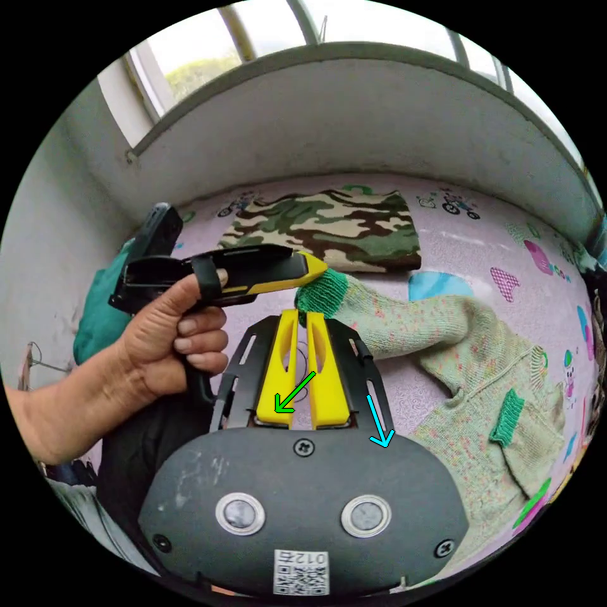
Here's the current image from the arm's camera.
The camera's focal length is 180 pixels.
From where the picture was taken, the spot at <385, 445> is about 0.042 meters away.
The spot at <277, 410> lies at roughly 0.060 meters from the camera.
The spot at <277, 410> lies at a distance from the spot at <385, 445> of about 0.040 meters.
